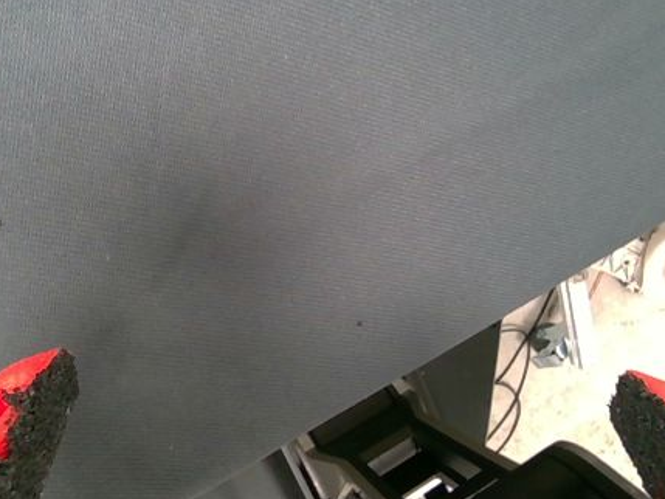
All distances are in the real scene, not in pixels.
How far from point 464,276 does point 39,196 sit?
0.12 meters

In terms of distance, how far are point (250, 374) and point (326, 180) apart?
0.183 feet

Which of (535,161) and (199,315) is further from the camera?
(535,161)

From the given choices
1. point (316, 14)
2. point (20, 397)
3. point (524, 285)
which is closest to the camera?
point (20, 397)

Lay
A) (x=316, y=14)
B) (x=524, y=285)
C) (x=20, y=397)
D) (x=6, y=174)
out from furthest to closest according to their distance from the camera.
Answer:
(x=524, y=285) > (x=316, y=14) > (x=6, y=174) > (x=20, y=397)

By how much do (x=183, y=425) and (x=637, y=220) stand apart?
15.8cm

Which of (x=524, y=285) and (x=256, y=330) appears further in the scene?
(x=524, y=285)

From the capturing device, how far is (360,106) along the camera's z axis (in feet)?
0.52

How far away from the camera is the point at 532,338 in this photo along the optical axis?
1264mm

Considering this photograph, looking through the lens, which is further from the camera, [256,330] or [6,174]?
[256,330]

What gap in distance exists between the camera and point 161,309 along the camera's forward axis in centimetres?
14.8

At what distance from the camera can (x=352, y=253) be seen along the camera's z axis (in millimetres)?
166

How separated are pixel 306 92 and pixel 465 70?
47mm

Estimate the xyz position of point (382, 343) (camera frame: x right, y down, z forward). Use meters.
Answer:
(0.014, 0.027, 0.176)

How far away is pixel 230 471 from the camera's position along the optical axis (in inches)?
6.52

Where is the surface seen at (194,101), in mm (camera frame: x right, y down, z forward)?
(-33, -35, 141)

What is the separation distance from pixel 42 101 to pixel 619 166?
0.17 metres

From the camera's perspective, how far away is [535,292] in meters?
0.20

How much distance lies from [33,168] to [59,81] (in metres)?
0.02

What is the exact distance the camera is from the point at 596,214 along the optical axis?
0.650ft

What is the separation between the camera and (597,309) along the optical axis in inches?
53.43

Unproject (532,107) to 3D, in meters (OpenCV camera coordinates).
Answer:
(0.058, -0.042, 0.180)

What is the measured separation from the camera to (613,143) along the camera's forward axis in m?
0.19
